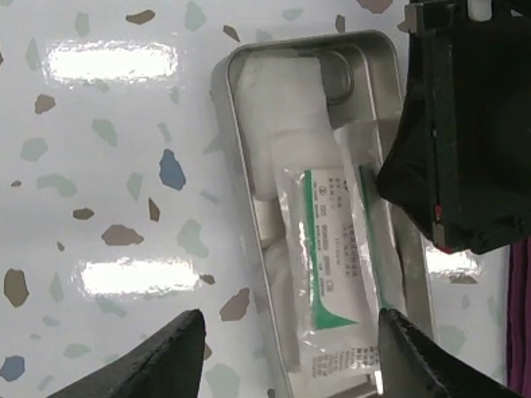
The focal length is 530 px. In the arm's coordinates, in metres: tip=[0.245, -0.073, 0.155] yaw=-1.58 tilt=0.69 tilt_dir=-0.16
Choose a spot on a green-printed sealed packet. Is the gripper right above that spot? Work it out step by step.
Green-printed sealed packet: pixel (333, 267)
Going straight down, the gripper lands at: (272, 239)
Error right in the picture ≈ 0.030 m
Error up in the picture ≈ -0.013 m
Picture right, in the arm's axes = (cos(yaw), sin(yaw)) = (cos(-1.58), sin(-1.58)) = (-0.009, -1.000)
Picture up, in the arm's axes = (-sin(yaw), cos(yaw)) = (1.000, -0.009)
Move = error right · picture right + error up · picture up = 0.030 · (-0.009, -1.000) + (-0.013) · (1.000, -0.009) = (-0.013, -0.030) m
New position = tip + move = (0.245, -0.073) + (-0.013, -0.030) = (0.232, -0.103) m
Distance to move = √((-0.013)² + (-0.030)²) = 0.033 m
Lined up (within 0.02 m)? 0.033 ≥ 0.02, so no
